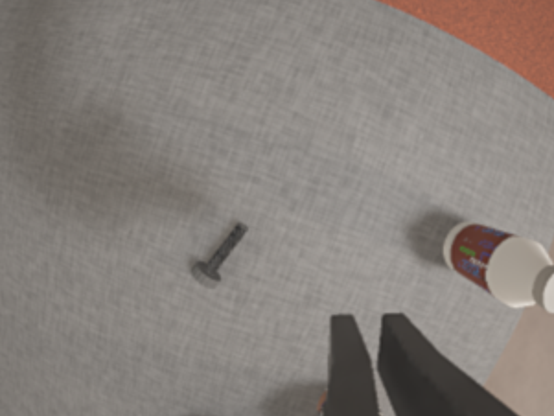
[request] How far do you reckon the bolt seen at (x=208, y=271) is from the spot at pixel (x=470, y=323)? Answer in a sentence.
[reply] The bolt seen at (x=208, y=271) and the spot at pixel (x=470, y=323) sit about 27.7 centimetres from each other.
[request] Q: distance between the bottle seen at (x=508, y=267) and the spot at pixel (x=370, y=17)? Answer in a sentence.
[reply] The segment joining the bottle seen at (x=508, y=267) and the spot at pixel (x=370, y=17) has a length of 25.5 centimetres.
[request] I need the actual distance from the spot at pixel (x=453, y=212) to the spot at pixel (x=67, y=127), not the on-screen one. Answer in a sentence.
[reply] distance from the spot at pixel (x=453, y=212) to the spot at pixel (x=67, y=127) is roughly 40.7 centimetres
